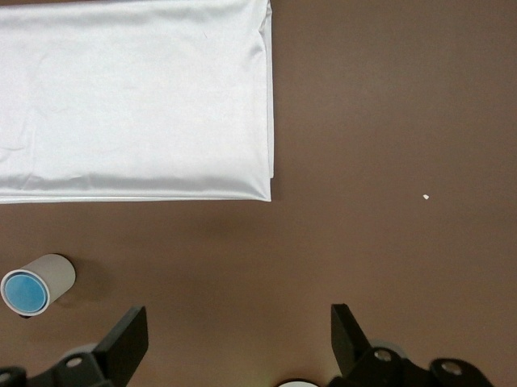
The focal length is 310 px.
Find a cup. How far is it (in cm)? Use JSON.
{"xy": [29, 288], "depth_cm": 57.3}
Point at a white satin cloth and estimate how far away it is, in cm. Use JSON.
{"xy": [139, 100], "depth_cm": 56.0}
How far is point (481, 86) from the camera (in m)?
0.517
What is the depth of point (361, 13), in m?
0.507
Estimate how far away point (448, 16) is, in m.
0.498
